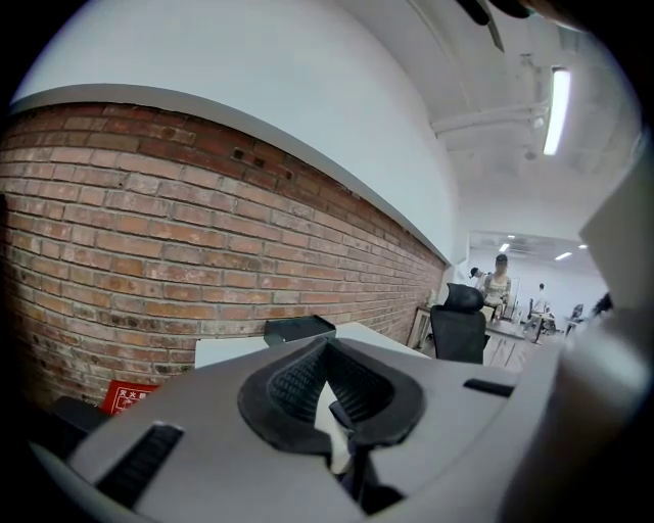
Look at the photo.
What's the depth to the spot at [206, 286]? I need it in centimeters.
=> 41.1
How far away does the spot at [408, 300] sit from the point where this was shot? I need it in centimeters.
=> 139.9
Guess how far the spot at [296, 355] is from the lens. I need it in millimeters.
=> 74
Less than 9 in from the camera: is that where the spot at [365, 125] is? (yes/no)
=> No
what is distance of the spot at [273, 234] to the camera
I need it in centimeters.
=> 53.1
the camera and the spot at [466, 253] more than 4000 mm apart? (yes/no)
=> No
